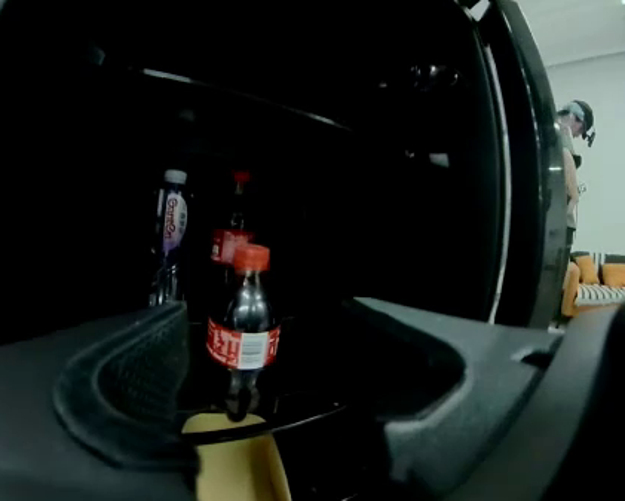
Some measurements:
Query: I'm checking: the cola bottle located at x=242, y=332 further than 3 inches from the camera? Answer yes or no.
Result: Yes
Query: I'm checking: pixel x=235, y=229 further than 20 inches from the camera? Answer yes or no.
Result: No
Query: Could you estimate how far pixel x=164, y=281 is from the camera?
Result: It's about 10.9 inches away.
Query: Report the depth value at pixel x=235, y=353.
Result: Somewhere near 6.8 inches.
